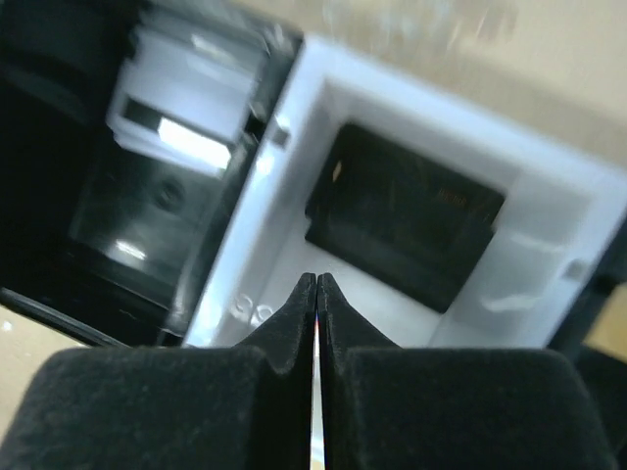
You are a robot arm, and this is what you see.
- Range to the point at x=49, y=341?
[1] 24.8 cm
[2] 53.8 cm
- [1]
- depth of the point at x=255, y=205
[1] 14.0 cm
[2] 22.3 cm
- [1]
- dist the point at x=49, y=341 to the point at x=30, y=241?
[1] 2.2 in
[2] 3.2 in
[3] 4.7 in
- [2]
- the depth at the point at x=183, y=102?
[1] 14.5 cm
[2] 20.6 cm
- [2]
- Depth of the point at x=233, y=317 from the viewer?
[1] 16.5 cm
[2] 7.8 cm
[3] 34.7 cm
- [1]
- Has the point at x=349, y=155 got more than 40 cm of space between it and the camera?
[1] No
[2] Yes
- [1]
